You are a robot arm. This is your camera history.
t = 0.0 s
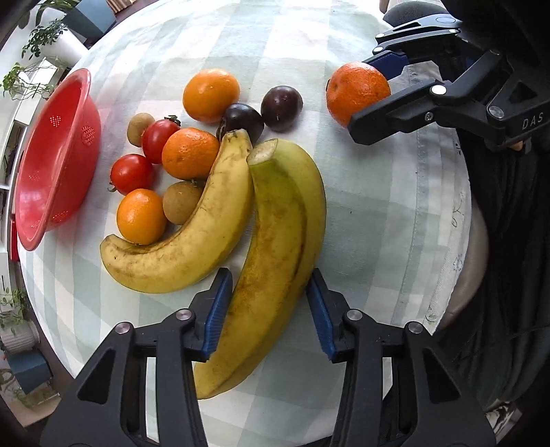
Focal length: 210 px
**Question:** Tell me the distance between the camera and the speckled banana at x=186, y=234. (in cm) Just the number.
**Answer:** 9.8

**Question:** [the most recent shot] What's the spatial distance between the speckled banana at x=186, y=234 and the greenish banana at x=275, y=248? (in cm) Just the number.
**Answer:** 4.5

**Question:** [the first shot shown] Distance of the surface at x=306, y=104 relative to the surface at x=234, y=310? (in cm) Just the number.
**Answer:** 12.6

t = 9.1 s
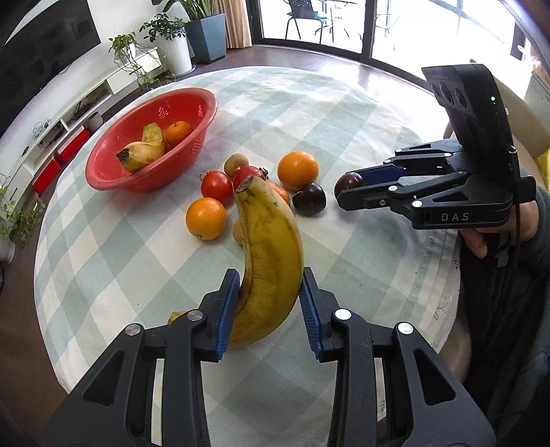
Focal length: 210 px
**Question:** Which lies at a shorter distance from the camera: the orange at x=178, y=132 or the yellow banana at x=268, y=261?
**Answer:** yellow banana

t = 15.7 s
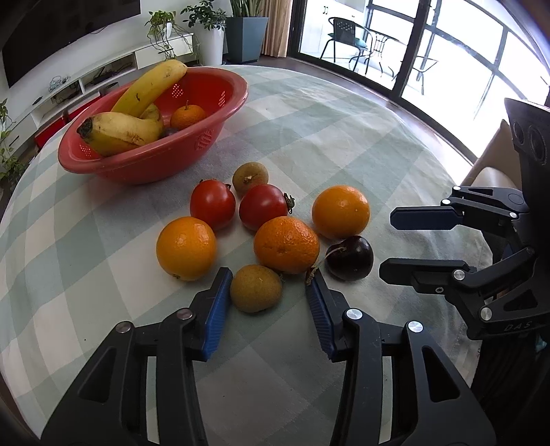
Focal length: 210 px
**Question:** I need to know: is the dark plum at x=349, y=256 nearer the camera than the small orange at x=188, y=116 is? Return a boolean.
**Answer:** true

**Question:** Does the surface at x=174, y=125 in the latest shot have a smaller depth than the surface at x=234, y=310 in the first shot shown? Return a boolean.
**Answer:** false

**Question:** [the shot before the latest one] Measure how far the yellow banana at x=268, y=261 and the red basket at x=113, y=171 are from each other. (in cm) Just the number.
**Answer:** 27.3

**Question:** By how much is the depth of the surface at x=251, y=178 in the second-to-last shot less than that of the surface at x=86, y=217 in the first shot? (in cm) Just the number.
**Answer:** 4.3

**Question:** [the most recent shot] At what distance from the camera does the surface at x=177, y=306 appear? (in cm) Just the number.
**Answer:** 11.2

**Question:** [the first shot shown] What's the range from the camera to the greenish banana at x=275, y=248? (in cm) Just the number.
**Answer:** 8.9

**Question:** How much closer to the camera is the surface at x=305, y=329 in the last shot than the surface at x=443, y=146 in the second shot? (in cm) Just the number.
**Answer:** 3.4

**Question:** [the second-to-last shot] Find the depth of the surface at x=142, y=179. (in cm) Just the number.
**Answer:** 19.2

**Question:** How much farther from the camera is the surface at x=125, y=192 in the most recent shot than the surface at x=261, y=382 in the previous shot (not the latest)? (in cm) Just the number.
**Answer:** 2.8

